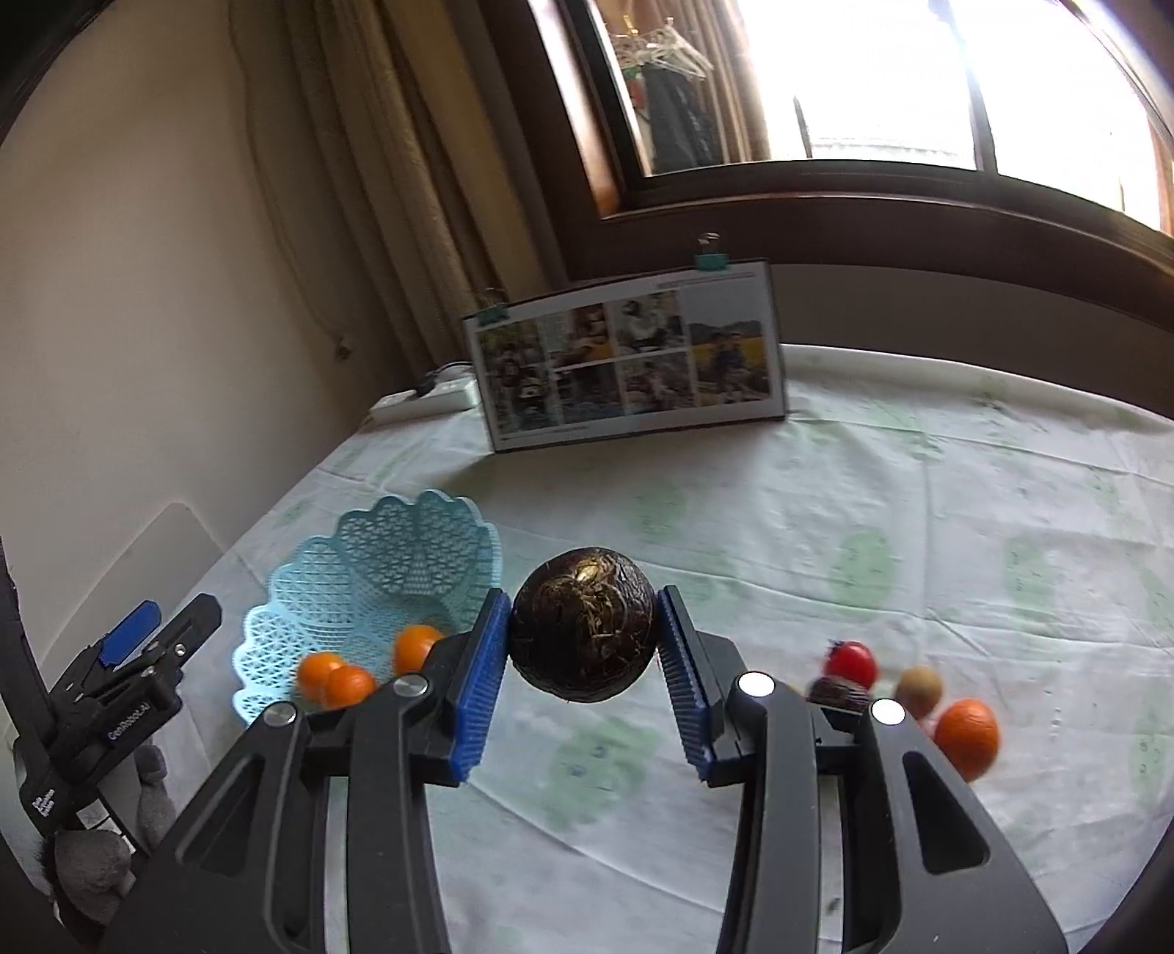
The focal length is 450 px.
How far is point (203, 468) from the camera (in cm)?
63.5
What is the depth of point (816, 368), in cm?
40.3
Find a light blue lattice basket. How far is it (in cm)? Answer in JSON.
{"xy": [401, 561], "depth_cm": 33.0}
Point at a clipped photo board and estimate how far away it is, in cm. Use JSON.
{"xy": [670, 349], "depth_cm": 37.9}
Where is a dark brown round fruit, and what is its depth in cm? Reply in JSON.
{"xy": [580, 624], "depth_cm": 10.3}
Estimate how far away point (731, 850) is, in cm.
13.8
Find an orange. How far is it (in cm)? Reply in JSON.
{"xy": [315, 667], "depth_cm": 23.6}
